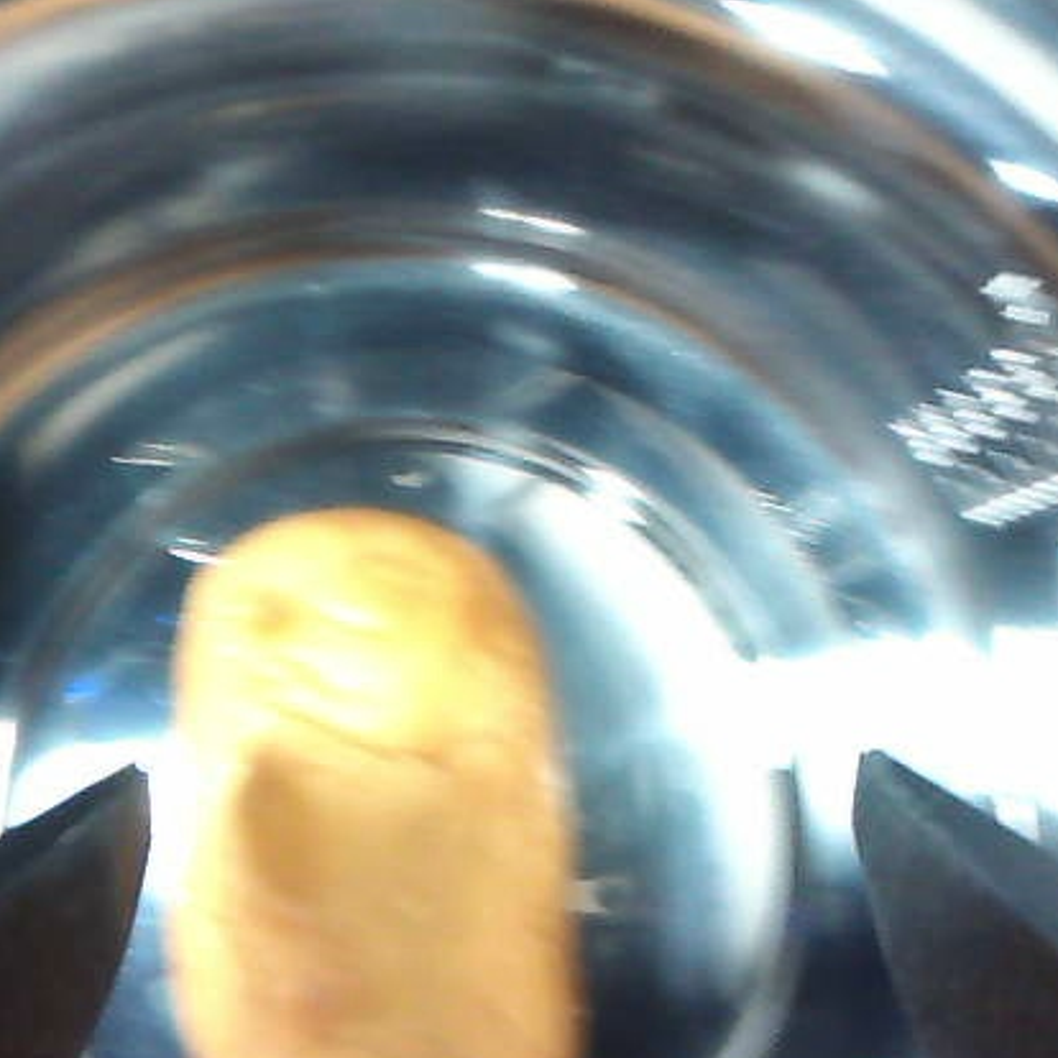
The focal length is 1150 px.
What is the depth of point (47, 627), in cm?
19.0
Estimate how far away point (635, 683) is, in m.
0.20
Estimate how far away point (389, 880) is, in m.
0.13
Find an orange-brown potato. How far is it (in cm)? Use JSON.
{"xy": [376, 967], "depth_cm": 12.8}
